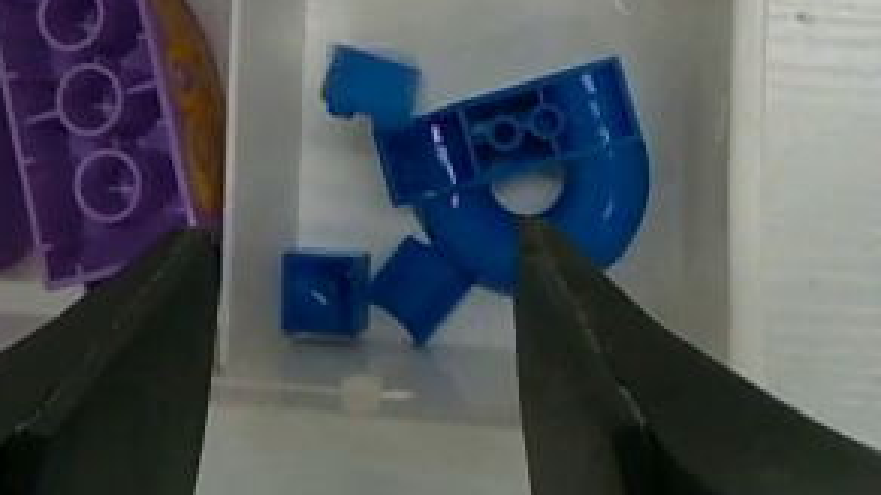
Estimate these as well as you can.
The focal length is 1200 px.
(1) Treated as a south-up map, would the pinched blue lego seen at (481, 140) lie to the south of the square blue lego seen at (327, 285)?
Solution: yes
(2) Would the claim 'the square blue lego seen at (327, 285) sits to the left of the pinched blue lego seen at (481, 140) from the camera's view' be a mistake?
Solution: no
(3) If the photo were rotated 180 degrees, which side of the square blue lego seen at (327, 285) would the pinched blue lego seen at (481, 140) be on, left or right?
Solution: left
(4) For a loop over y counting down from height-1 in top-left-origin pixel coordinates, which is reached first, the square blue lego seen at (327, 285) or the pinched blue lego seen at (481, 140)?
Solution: the square blue lego
